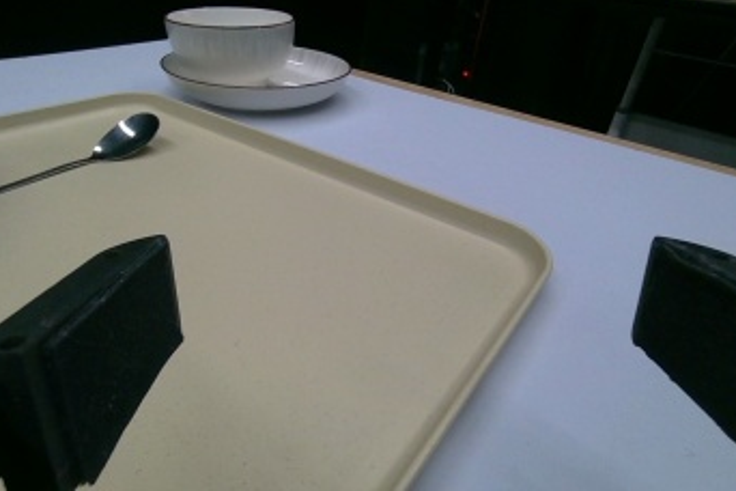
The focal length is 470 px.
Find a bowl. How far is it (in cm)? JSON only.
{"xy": [231, 41], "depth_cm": 38.3}
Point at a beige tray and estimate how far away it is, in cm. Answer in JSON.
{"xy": [358, 287], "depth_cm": 21.9}
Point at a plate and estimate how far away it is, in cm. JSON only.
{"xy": [310, 69], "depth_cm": 47.3}
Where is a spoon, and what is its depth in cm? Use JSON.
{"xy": [123, 141], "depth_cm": 31.3}
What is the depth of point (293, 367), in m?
0.179
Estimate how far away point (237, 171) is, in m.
0.309
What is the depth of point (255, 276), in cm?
22.1
